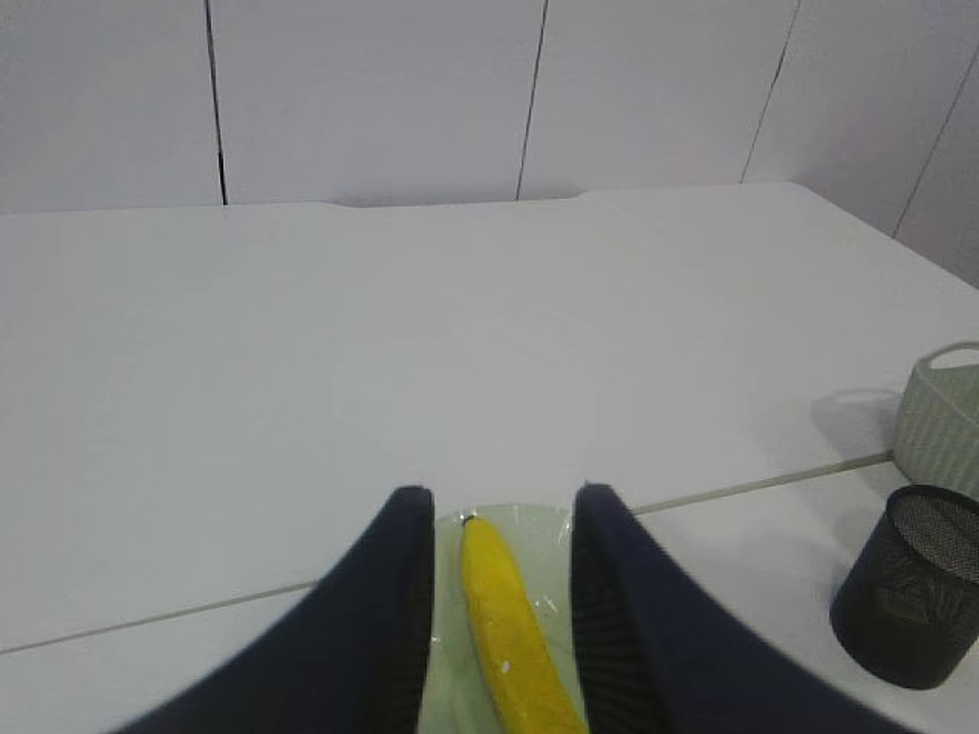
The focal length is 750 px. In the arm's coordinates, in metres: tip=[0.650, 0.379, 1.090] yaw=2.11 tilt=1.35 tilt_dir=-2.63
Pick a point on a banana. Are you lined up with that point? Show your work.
Banana: at (531, 699)
Spot straight below the gripper: below the picture
Offset right in the picture ≈ 0.056 m
Offset up in the picture ≈ 0.153 m
Picture right, in the arm's axes = (cos(yaw), sin(yaw)) = (cos(2.11), sin(2.11)) = (-0.513, 0.858)
Picture up, in the arm's axes = (-sin(yaw), cos(yaw)) = (-0.858, -0.513)
Move = offset right × picture right + offset up × picture up = 0.056 × (-0.513, 0.858) + 0.153 × (-0.858, -0.513) = (-0.160, -0.030) m
Target = tip + move = (0.650, 0.379) + (-0.160, -0.030) = (0.490, 0.349) m
Distance to move = √((-0.160)² + (-0.030)²) = 0.163 m
Lined up (within 0.02 m)? 0.163 ≥ 0.02, so no
